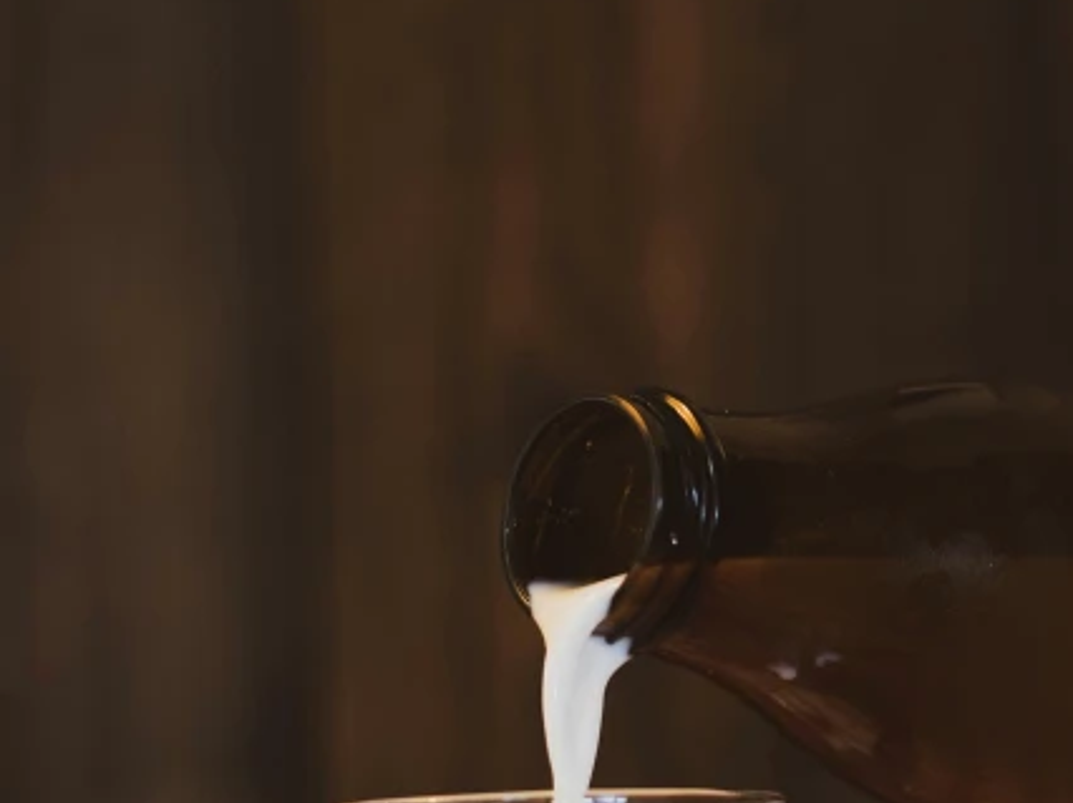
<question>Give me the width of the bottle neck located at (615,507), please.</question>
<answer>Around 0.045 m.</answer>
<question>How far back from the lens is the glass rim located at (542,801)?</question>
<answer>Around 0.745 m.</answer>
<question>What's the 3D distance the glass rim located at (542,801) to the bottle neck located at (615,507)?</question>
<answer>Around 0.057 m.</answer>
